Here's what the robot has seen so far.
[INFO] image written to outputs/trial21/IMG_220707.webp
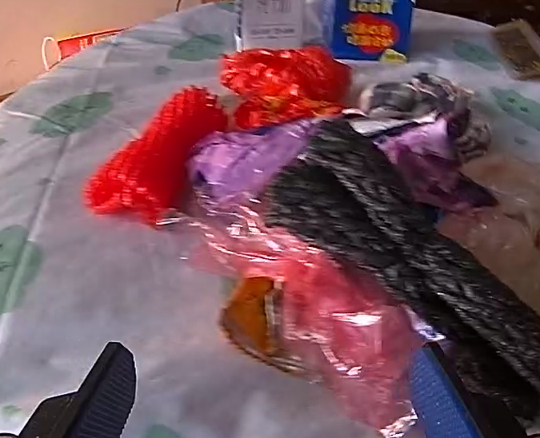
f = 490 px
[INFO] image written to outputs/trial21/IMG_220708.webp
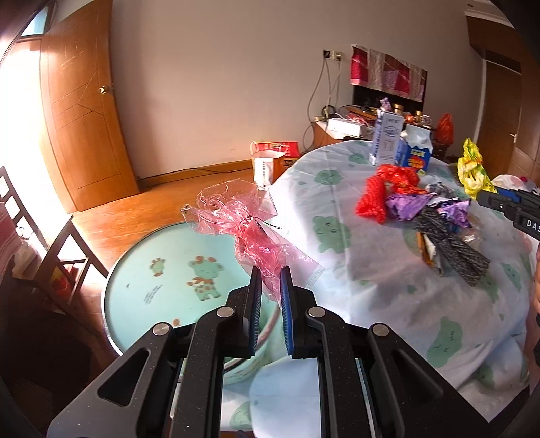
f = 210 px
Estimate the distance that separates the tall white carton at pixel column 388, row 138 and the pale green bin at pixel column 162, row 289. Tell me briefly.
Around 537 mm, point to point.
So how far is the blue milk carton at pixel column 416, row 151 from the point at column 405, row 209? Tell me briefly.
Close to 251 mm.
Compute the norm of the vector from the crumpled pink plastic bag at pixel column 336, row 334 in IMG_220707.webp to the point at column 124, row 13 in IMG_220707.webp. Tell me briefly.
Approximately 1702 mm.
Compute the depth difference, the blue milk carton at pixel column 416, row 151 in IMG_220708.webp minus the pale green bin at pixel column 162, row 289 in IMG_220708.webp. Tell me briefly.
Looks like 81 mm.
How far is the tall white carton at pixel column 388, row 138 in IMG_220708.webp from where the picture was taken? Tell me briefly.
I'd estimate 380 mm.
